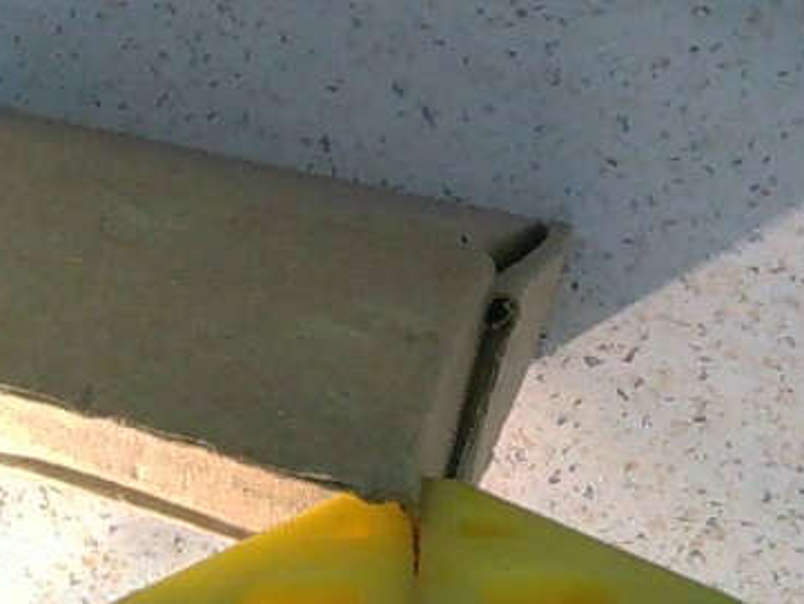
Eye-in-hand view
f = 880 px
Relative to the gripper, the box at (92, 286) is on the left.
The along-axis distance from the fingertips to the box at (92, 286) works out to 2.3 cm.
